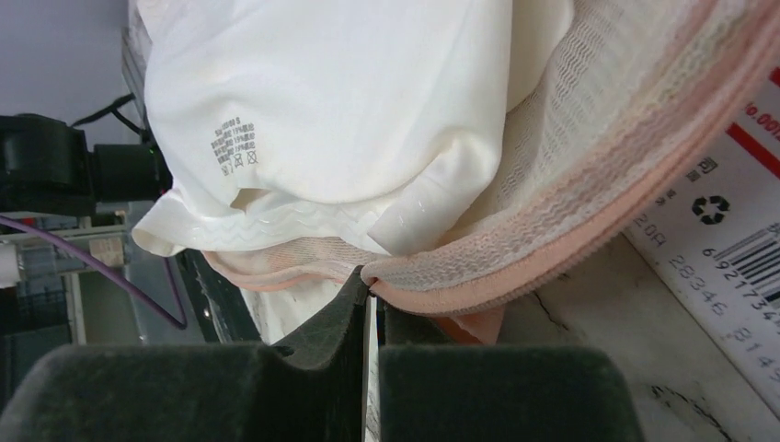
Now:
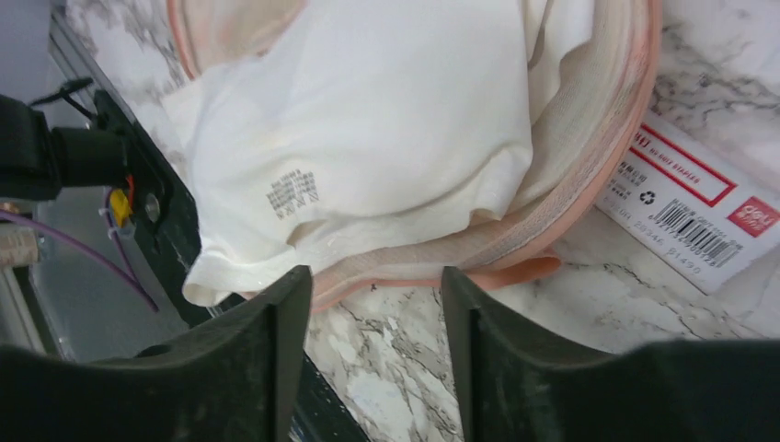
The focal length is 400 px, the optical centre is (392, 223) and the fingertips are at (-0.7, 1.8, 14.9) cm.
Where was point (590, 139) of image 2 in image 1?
[590, 147]
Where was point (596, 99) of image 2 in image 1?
[634, 57]
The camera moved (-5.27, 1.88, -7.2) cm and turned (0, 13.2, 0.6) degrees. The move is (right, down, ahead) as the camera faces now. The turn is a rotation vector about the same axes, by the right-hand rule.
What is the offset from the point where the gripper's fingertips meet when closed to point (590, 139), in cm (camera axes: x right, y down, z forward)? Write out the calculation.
Same point in image 1: (590, 147)
Lens distortion: small
Without the rotation = (590, 147) rotated by (0, -13.2, -0.6) degrees = (485, 152)
Disparity in x = 485 - 590 = -105 px
Pixels from centre = 485 - 392 = 93 px
Depth = (focal length * move right - pixels from centre * move ahead) / disparity = (400 * (-5.27) - 93 * (-7.2)) / (-105) = (-2108 - (-669.6)) / (-105) = -1438.4 / (-105) = 13.7 cm
Right of the camera = (x - centre x) * depth / focal length = (590 - 392) * 13.7 / 400 = 6.8 cm
Down from the camera = (y - centre y) * depth / focal length = (139 - 223) * 13.7 / 400 = -2.9 cm
Offset = (right, down, depth) - fingertips = (6.8, -2.9, 13.7) - (-0.7, 1.8, 14.9) = (7.5, -4.7, -1.2) cm
Between the fingers? no
